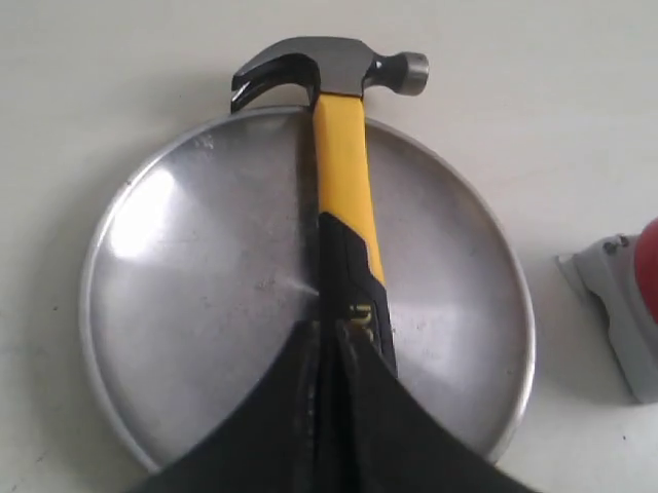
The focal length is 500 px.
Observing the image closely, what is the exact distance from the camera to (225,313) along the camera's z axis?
218 millimetres

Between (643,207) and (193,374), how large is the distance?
27.3 cm

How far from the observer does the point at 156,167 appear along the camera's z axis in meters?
0.226

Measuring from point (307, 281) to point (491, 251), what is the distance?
0.305 ft

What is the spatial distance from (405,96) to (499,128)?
2.39 inches

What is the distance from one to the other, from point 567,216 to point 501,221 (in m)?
0.043

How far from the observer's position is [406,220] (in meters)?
0.258

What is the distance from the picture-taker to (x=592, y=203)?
0.299 m

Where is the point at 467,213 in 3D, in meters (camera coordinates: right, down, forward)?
(0.071, -0.005, 0.258)

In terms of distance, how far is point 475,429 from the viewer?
213mm

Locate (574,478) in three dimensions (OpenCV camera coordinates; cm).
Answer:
(10.9, 11.2, 22.6)

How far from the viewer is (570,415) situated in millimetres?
238

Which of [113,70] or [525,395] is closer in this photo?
[525,395]

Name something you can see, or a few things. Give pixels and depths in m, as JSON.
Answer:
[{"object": "plate", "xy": [184, 287], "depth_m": 0.218}, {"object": "hammer", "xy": [342, 154], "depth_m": 0.229}]

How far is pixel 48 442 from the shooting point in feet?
0.609

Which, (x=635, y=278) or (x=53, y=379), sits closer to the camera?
(x=53, y=379)

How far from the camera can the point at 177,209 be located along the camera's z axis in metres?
0.228

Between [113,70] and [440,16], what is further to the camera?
[440,16]
